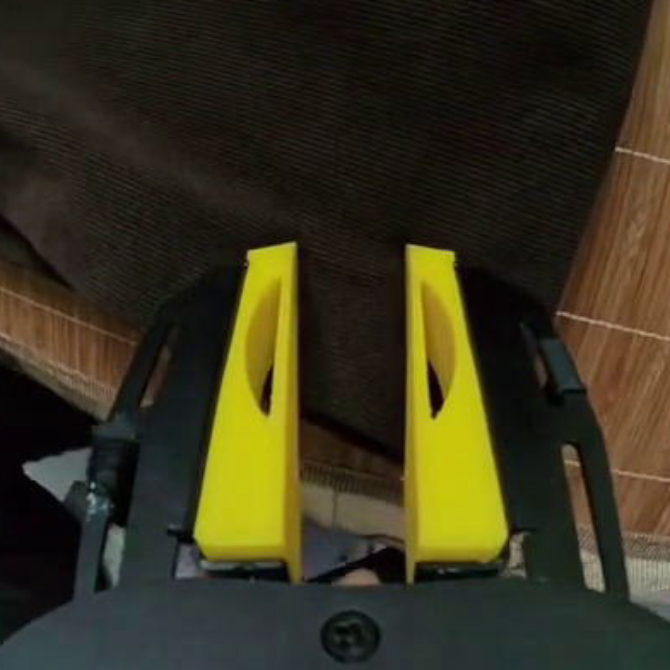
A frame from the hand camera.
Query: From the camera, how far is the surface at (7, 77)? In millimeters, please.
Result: The camera is 219 millimeters from the surface at (7, 77).
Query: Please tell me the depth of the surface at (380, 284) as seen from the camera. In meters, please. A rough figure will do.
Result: Estimated at 0.21 meters.
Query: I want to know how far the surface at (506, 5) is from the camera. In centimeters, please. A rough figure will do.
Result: Somewhere near 14 centimeters.
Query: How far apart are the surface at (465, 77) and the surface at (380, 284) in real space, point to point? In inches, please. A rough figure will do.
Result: 4 inches
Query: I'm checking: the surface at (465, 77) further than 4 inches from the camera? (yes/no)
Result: yes
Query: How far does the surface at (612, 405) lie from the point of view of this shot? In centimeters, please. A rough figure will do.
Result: I'd estimate 22 centimeters.
